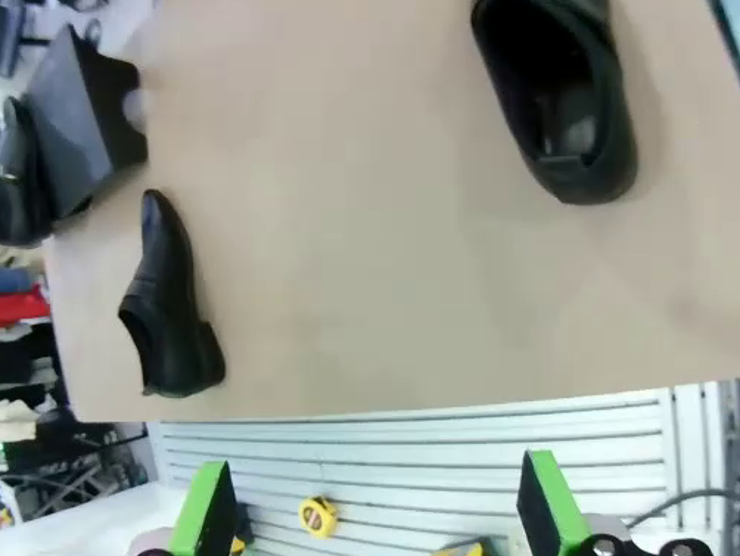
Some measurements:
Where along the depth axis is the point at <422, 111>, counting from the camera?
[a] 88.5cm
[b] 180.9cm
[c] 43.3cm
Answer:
c
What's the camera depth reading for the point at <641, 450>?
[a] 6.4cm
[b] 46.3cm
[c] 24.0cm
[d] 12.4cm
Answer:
b
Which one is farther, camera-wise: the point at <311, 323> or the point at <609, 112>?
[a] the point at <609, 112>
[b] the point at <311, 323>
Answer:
b
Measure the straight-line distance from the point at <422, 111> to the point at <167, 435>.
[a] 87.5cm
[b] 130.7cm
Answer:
a
